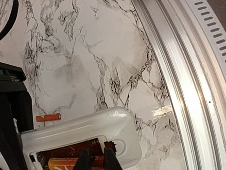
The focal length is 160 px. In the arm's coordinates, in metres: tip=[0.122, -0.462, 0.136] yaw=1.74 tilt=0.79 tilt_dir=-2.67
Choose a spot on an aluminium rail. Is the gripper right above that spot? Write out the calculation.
Aluminium rail: at (180, 47)
Spot straight below the gripper: (100, 153)
Offset right in the image ~ 0.091 m
Offset up in the image ~ 0.119 m
Image right, in the arm's axes = (cos(yaw), sin(yaw)) = (cos(1.74), sin(1.74)) = (-0.168, 0.986)
Image up, in the arm's axes = (-sin(yaw), cos(yaw)) = (-0.986, -0.168)
Move = offset right * image right + offset up * image up = 0.091 * (-0.168, 0.986) + 0.119 * (-0.986, -0.168) = (-0.133, 0.070) m
Goal = tip + move = (0.122, -0.462) + (-0.133, 0.070) = (-0.011, -0.392) m
Distance to move = sqrt((-0.133)**2 + 0.070**2) = 0.150 m
Lined up (within 0.02 m)? 0.150 >= 0.02, so no
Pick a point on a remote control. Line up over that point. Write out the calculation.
Remote control: at (97, 127)
Spot straight below the gripper: (100, 153)
Offset right in the image ~ -0.001 m
Offset up in the image ~ 0.017 m
Image right, in the arm's axes = (cos(yaw), sin(yaw)) = (cos(1.74), sin(1.74)) = (-0.168, 0.986)
Image up, in the arm's axes = (-sin(yaw), cos(yaw)) = (-0.986, -0.168)
Move = offset right * image right + offset up * image up = -0.001 * (-0.168, 0.986) + 0.017 * (-0.986, -0.168) = (-0.017, -0.004) m
Goal = tip + move = (0.122, -0.462) + (-0.017, -0.004) = (0.105, -0.466) m
Distance to move = sqrt((-0.017)**2 + (-0.004)**2) = 0.017 m
Lined up before the move (within 0.02 m)? 0.017 < 0.02, so yes
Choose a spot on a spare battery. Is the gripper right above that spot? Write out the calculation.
Spare battery: at (47, 117)
Spot straight below the gripper: (100, 153)
Offset right in the image ~ -0.119 m
Offset up in the image ~ 0.030 m
Image right, in the arm's axes = (cos(yaw), sin(yaw)) = (cos(1.74), sin(1.74)) = (-0.168, 0.986)
Image up, in the arm's axes = (-sin(yaw), cos(yaw)) = (-0.986, -0.168)
Move = offset right * image right + offset up * image up = -0.119 * (-0.168, 0.986) + 0.030 * (-0.986, -0.168) = (-0.010, -0.122) m
Goal = tip + move = (0.122, -0.462) + (-0.010, -0.122) = (0.112, -0.584) m
Distance to move = sqrt((-0.010)**2 + (-0.122)**2) = 0.122 m
Lined up (within 0.02 m)? 0.122 >= 0.02, so no
